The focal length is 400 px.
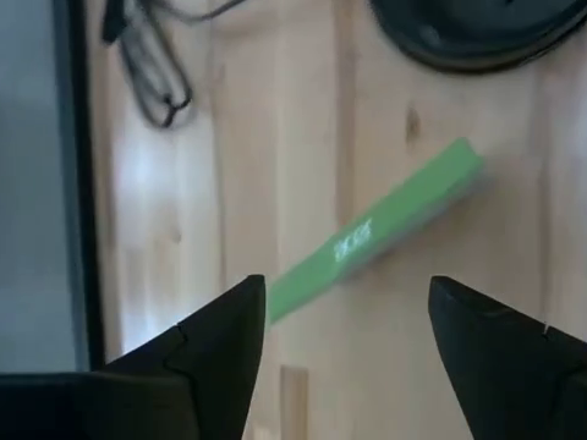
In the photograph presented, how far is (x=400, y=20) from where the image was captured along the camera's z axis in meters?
0.21

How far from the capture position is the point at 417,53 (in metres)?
0.22

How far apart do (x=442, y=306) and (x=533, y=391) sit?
3.4cm

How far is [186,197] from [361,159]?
0.488ft

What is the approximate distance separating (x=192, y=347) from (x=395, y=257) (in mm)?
200

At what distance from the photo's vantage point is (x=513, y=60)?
0.647 ft

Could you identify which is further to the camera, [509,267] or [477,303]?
[509,267]

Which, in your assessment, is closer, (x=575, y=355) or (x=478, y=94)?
(x=575, y=355)

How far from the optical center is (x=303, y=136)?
270mm

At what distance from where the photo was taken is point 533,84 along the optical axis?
203 millimetres

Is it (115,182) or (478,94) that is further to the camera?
(115,182)

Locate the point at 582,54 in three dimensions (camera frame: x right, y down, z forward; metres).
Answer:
(0.146, -0.084, 0.191)

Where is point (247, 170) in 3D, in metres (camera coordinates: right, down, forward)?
(-0.033, -0.036, 0.293)

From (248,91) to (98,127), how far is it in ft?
0.53

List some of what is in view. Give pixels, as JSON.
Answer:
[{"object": "green packet", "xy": [377, 226]}]

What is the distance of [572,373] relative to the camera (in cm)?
5.6

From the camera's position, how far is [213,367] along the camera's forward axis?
0.216 feet

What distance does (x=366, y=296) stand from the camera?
0.855 ft
